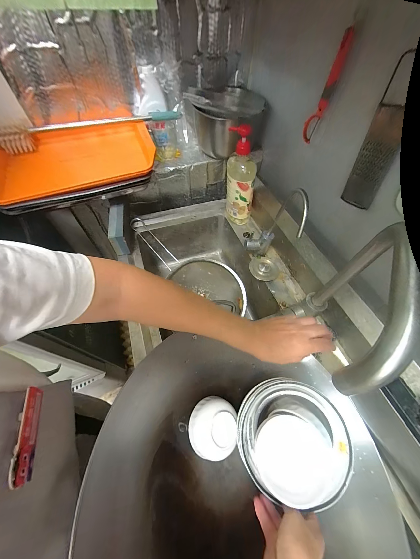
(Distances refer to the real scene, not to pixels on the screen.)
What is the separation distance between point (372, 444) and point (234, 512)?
28.0 centimetres

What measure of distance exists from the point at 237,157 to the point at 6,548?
2.380 ft

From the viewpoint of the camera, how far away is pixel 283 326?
325 mm

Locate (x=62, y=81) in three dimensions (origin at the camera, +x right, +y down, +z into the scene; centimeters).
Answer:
(-45.8, -61.6, 62.3)

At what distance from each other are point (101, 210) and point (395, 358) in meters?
0.874

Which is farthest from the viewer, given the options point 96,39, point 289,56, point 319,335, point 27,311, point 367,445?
point 289,56

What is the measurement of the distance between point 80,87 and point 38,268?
804 millimetres

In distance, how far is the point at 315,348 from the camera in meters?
0.306

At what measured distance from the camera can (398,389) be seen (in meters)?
0.328

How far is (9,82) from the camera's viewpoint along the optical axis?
22.34 inches

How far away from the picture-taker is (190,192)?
0.823 m

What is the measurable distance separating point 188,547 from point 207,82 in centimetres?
127.3

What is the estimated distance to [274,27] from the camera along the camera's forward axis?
0.653m

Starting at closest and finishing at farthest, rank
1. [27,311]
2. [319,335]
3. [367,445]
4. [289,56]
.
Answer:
[27,311], [319,335], [367,445], [289,56]

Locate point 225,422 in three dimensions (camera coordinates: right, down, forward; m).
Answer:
(0.028, 0.272, 0.380)

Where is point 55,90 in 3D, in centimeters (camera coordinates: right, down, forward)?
(-48.2, -59.4, 62.8)

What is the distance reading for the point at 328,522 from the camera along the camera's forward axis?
37.4cm

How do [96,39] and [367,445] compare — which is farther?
[96,39]

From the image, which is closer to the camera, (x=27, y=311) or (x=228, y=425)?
(x=27, y=311)

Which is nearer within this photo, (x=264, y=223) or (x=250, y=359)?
(x=250, y=359)

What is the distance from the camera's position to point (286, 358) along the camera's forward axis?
1.025 feet

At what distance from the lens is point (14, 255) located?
176 mm
